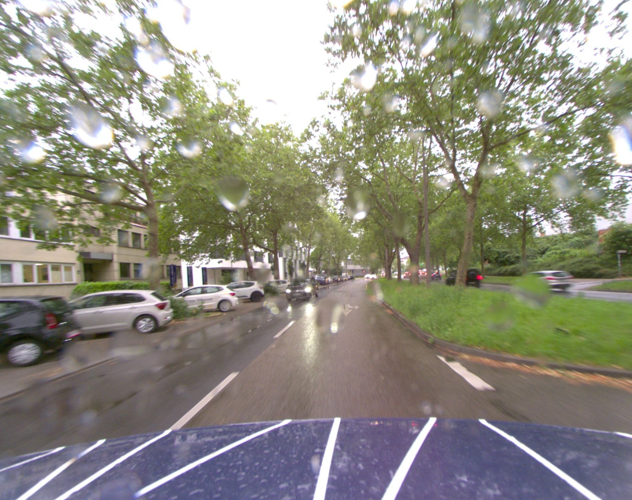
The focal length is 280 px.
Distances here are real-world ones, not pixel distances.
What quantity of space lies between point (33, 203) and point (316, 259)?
47.1 m

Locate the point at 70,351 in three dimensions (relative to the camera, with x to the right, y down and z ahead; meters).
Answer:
(-6.29, 2.66, 7.62)

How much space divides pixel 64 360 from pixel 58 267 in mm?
19875

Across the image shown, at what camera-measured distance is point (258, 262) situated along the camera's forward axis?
178 feet

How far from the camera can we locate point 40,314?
6480mm

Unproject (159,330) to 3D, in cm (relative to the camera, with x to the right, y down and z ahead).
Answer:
(-572, 301, 1070)

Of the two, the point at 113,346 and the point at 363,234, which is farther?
the point at 363,234

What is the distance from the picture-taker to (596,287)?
19370 millimetres

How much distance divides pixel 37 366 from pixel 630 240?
133 feet

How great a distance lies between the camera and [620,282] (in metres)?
18.9

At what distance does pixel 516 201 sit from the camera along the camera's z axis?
24.8 meters

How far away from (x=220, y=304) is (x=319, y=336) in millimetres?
8572

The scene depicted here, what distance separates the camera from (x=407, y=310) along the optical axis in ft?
26.5

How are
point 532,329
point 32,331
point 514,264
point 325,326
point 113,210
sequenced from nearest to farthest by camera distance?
point 532,329
point 32,331
point 325,326
point 113,210
point 514,264

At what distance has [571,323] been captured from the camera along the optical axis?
5998mm

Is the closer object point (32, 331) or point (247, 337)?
point (32, 331)

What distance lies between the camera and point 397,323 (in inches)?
363

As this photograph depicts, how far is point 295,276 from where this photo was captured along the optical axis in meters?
74.7

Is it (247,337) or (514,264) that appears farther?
(514,264)

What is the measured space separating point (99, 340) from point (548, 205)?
3103 cm

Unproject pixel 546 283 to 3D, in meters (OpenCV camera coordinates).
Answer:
(16.14, 2.31, 18.32)

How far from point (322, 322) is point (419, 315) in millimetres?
3505

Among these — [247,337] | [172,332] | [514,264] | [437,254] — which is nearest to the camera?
[247,337]
